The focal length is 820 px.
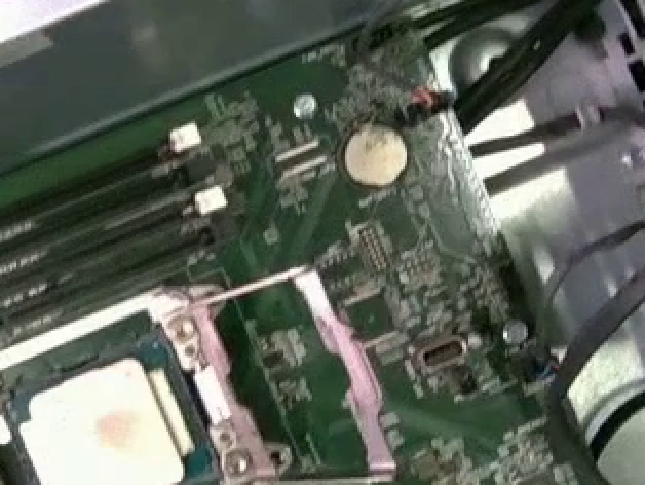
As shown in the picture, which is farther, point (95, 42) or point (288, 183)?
point (288, 183)

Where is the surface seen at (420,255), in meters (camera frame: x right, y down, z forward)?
(0.031, 0.004, 0.271)

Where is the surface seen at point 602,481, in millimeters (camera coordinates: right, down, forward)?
(88, 76, 269)

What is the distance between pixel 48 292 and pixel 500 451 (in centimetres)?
15.6

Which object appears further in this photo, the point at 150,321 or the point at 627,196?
the point at 627,196

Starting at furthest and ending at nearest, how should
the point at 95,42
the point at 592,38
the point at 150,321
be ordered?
the point at 592,38, the point at 150,321, the point at 95,42

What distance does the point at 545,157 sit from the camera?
291 millimetres

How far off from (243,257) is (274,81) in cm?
5.9

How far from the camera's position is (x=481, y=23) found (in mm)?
288

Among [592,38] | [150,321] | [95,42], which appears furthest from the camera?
[592,38]

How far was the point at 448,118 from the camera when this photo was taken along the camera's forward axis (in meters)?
0.272

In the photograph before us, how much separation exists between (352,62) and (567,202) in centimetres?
9.0

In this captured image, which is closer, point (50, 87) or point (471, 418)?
point (50, 87)

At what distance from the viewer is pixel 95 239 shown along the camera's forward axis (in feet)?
0.842

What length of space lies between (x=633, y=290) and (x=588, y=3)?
114 mm

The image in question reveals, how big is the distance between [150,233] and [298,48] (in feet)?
0.247

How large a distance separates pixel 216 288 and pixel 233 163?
1.61 inches

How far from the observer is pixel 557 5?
28.3cm

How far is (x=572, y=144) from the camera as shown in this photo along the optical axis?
11.47 inches

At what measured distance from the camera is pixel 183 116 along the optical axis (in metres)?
0.262

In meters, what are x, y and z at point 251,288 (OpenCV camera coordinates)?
(-0.023, 0.015, 0.264)

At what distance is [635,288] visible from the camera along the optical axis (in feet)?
0.693

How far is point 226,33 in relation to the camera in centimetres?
20.5
